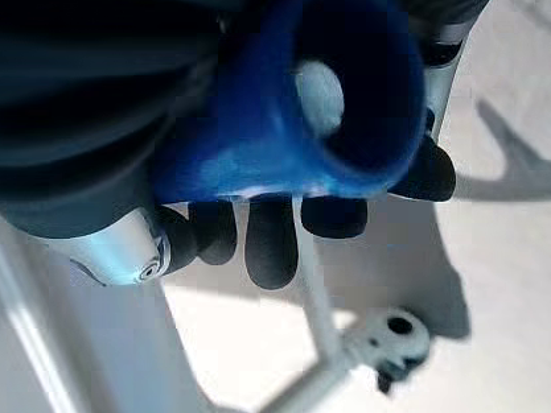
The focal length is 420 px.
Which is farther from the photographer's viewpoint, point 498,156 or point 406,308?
point 406,308

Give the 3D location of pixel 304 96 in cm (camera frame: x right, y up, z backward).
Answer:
(0.5, 1.9, -7.4)

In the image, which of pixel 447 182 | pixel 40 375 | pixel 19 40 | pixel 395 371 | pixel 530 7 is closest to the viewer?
pixel 19 40

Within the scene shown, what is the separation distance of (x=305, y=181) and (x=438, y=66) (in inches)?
2.84

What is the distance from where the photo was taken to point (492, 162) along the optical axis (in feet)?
1.71

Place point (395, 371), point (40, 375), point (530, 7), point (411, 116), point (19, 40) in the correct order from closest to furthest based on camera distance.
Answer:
point (19, 40) < point (411, 116) < point (40, 375) < point (530, 7) < point (395, 371)

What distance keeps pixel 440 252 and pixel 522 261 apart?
0.10m

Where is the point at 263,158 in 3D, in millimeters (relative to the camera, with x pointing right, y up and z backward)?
(-2, 8, -67)

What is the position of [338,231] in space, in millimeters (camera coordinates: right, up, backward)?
(23, -9, -148)

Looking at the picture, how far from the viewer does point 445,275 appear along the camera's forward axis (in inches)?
23.46

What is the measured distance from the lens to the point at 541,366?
53.7 cm

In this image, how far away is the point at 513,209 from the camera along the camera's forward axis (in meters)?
0.52

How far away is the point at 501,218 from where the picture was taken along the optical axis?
0.53 metres

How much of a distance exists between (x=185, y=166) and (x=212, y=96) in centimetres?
1.7

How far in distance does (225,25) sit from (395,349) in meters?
0.62

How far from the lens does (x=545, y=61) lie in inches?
18.17

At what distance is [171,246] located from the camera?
11.4 cm

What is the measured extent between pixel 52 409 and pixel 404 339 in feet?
1.81

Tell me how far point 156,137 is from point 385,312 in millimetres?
670

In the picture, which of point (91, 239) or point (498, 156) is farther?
point (498, 156)

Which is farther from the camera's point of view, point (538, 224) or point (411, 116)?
point (538, 224)

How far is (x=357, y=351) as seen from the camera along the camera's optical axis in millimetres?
622

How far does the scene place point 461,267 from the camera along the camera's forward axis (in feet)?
1.90
